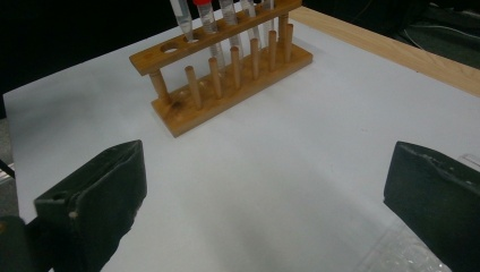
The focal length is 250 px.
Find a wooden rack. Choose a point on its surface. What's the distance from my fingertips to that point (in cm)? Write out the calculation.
Where the fingertips would meet: at (259, 150), depth ≈ 11.2 cm
Wooden rack: at (187, 105), depth ≈ 31.8 cm
Ahead = object depth - fingertip depth = 31.8 - 11.2 = 20.6 cm
Right of the fingertips ≈ -7.6 cm
Down from the fingertips ≈ -4.5 cm
Distance = sqrt(ahead^2 + right^2 + down^2) = sqrt(20.6^2 + (-7.6)^2 + (-4.5)^2) = 22.4 cm
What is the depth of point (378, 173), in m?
0.248
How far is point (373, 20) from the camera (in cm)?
137.7
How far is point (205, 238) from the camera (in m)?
0.220
